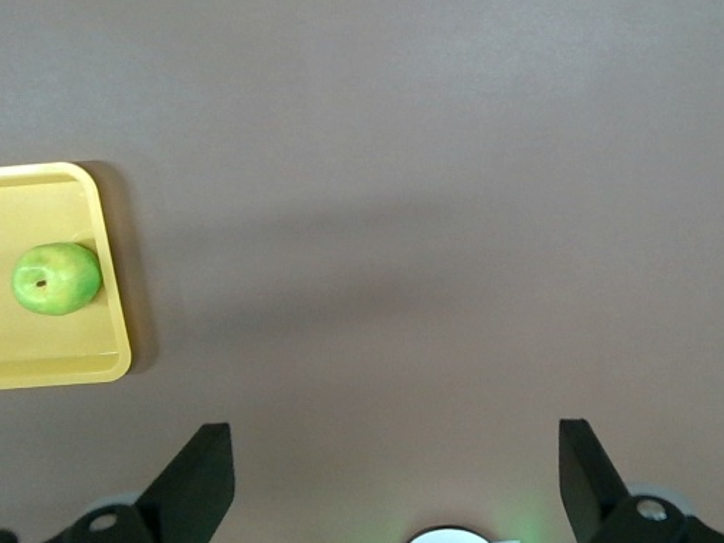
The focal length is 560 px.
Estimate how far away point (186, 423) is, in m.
0.703
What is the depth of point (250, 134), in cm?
62.2
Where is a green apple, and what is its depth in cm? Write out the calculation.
Position in the image: (58, 276)
Endpoints: (56, 243), (56, 315)
Apparent size = 315 - 243 = 72 px
Actual size ≈ 7.9 cm
Depth = focal length * actual size / apparent size = 560 * 7.9 / 72 = 61.4 cm
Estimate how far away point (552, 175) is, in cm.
62.1
